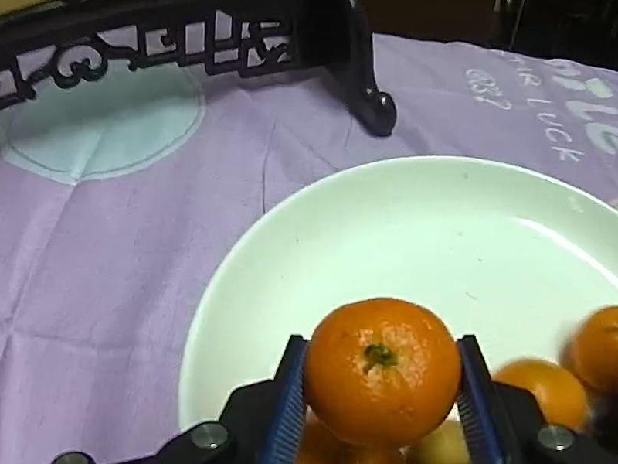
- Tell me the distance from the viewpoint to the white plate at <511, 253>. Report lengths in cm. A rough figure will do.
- It's roughly 25 cm from the lens.
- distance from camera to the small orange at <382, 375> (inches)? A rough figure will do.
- 4 in or so.
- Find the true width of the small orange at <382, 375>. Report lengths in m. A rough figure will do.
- I'd put it at 0.04 m.
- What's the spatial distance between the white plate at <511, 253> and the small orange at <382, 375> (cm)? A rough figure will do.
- Approximately 17 cm.
